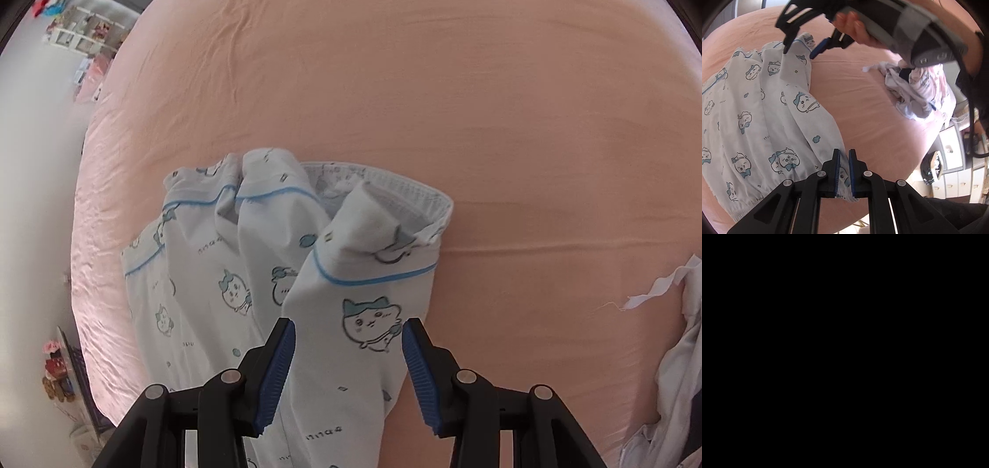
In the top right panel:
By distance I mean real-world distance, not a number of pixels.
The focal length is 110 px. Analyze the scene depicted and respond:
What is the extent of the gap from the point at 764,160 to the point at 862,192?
126mm

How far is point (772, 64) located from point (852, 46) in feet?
0.902

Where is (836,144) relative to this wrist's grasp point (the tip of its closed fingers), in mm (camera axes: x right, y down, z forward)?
(-9, -9, 6)

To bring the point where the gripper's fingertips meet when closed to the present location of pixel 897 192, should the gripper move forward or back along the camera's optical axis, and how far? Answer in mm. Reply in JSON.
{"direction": "back", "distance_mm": 72}

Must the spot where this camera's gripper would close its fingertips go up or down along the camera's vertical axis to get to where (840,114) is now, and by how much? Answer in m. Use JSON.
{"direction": "up", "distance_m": 0.050}

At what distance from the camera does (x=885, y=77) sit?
30.7 centimetres

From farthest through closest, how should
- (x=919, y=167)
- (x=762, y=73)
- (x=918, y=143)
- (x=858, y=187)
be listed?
(x=919, y=167)
(x=918, y=143)
(x=762, y=73)
(x=858, y=187)

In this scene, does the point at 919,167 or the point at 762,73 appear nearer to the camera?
the point at 762,73

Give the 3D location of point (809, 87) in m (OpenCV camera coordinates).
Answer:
(-0.065, -0.067, 0.190)

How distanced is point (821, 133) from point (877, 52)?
410 millimetres

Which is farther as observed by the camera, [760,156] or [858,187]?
[760,156]

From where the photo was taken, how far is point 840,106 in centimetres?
20.5

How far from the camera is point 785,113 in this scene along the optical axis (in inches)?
5.96

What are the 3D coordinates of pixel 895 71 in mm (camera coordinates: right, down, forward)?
(145, -147, 264)

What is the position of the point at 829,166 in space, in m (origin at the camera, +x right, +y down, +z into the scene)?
(-0.013, 0.037, 0.090)

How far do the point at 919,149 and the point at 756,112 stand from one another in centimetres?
38.2

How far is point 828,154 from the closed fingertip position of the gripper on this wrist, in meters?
0.022

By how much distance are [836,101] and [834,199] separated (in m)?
0.170

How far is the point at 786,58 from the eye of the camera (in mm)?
161

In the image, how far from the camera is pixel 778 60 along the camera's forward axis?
16.9 centimetres

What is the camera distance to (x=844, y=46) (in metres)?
0.129

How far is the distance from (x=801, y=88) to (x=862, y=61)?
21.2cm

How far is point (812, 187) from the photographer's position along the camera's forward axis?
0.205ft

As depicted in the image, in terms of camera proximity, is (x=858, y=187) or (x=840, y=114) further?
(x=840, y=114)

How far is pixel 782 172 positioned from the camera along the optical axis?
0.377 ft

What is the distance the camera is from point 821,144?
0.461 ft

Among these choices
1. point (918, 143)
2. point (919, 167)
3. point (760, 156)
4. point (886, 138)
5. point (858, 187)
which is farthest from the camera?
point (919, 167)
